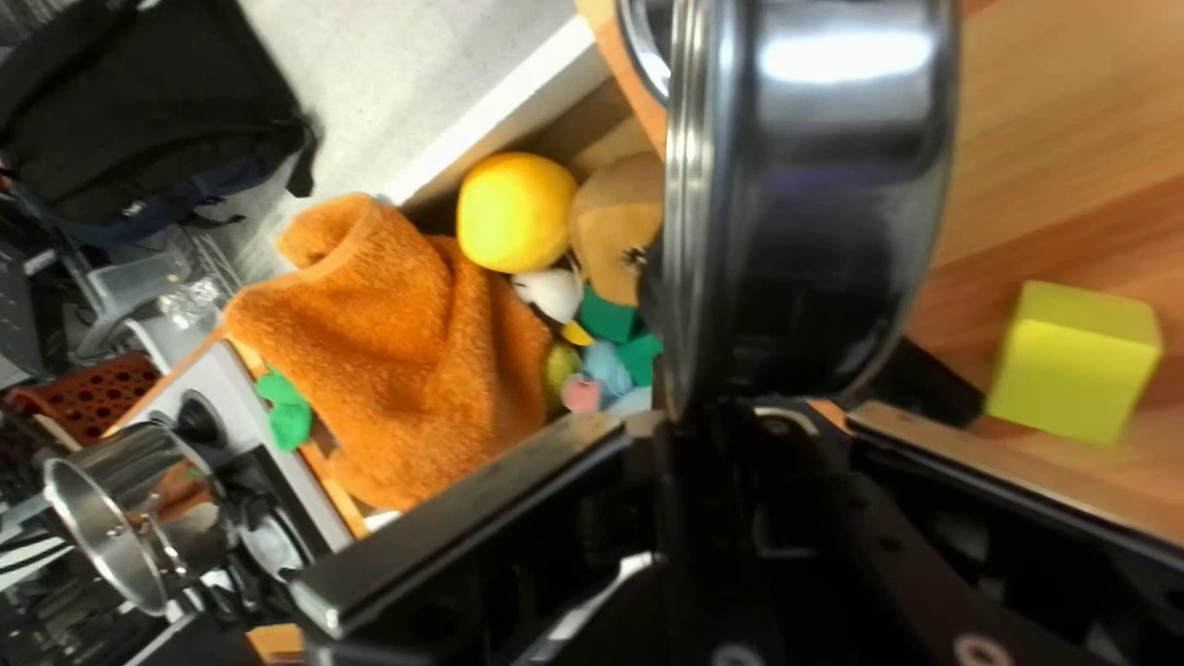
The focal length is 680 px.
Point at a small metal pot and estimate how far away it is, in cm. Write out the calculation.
Location: (133, 491)
Endpoints: (94, 446), (198, 575)
Apparent size = √((198 − 94)² + (575 − 446)²) = 166 px
Actual size ≈ 10.9 cm
Depth = focal length × actual size / apparent size = 680 × 10.9 / 166 = 44.7 cm
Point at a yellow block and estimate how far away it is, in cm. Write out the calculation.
Location: (1083, 343)
Endpoints: (1056, 434), (1098, 293)
Apparent size = √((1098 − 1056)² + (434 − 293)²) = 147 px
Actual size ≈ 4.3 cm
Depth = focal length × actual size / apparent size = 680 × 4.3 / 147 = 19.9 cm
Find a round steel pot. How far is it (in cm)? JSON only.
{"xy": [816, 81], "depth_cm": 8.3}
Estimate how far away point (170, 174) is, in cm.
113.6
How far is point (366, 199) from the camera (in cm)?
34.0
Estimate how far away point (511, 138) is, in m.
0.342
